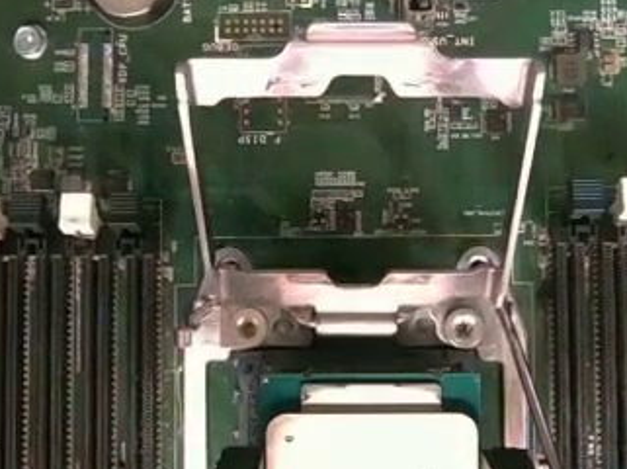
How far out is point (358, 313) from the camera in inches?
6.65

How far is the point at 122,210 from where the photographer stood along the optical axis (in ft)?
0.564

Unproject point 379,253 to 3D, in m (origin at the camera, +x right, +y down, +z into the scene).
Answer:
(0.015, 0.004, 0.175)

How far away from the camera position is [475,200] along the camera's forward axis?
17.4 centimetres

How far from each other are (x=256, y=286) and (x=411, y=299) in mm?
34

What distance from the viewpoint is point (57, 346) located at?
174 mm

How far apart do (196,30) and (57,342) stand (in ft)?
0.252

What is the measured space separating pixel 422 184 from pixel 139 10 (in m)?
0.074

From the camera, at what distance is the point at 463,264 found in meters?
0.173

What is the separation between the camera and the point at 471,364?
0.536 ft

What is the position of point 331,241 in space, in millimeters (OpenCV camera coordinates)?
(4, 1, 175)

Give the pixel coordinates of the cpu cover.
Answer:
(360, 73)

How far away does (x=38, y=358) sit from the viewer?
175 mm

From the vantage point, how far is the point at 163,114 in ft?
0.578

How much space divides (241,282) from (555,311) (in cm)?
7.0
